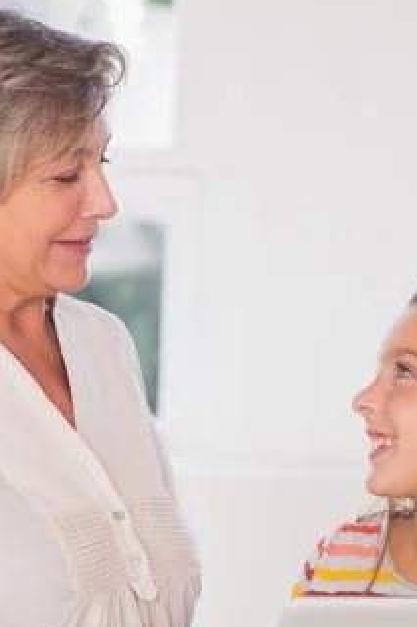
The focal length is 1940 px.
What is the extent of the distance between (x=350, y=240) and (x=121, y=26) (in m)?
0.68

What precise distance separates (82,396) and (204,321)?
5.88ft

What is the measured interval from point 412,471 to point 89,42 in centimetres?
61

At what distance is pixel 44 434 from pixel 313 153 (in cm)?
199

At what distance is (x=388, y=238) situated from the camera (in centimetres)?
402

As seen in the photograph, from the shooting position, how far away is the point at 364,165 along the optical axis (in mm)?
4028

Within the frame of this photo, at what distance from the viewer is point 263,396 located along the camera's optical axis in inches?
158

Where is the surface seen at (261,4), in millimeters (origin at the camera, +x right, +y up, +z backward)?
(111, 638, -4023)

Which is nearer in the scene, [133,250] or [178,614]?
[178,614]

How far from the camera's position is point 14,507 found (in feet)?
6.72

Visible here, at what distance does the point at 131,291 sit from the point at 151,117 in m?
0.37

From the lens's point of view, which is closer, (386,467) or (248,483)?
(386,467)

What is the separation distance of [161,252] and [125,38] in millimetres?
465

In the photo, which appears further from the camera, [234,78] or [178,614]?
[234,78]

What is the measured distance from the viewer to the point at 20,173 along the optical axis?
2.14 m

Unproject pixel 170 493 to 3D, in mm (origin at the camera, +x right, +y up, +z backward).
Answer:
(-44, -212, -2283)

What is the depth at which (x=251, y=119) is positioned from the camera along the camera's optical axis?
4.02 metres

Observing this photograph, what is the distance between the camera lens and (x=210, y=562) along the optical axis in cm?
394

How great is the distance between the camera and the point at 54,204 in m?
2.17

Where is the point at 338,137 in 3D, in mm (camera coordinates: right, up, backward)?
(271, 365, -4024)

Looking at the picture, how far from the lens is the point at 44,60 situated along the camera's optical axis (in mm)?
2135
